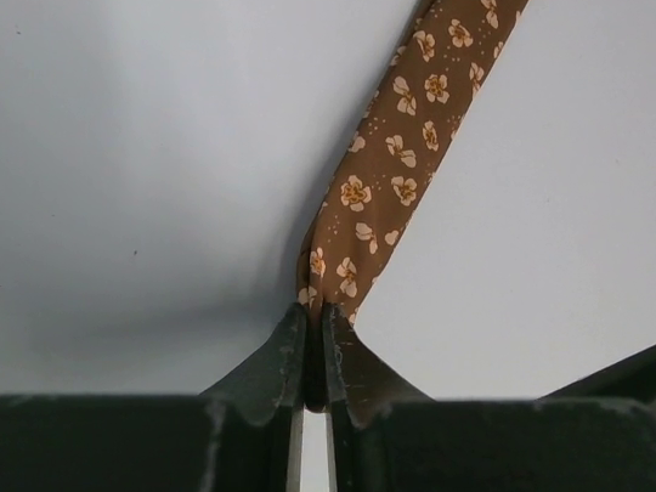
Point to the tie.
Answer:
(407, 169)

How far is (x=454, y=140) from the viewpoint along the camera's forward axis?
17.3cm

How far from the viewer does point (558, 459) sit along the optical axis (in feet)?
0.100

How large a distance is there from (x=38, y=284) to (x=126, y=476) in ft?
0.339

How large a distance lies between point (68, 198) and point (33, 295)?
0.026m

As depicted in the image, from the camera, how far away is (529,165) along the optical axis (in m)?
0.197

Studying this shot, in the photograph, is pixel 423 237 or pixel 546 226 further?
pixel 546 226

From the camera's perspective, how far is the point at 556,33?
0.642 ft

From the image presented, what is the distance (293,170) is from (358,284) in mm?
41

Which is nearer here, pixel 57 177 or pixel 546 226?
pixel 57 177

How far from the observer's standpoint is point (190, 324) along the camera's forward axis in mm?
134

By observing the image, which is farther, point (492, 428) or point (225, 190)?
point (225, 190)

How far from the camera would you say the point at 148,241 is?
12.6cm

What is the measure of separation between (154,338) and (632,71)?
24.3cm

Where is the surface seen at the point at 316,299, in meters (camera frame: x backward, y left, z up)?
(-0.138, 0.004, -0.016)

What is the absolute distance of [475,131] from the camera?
178 mm

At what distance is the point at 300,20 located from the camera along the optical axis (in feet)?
0.462

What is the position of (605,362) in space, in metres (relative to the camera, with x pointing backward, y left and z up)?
(-0.247, -0.147, -0.062)
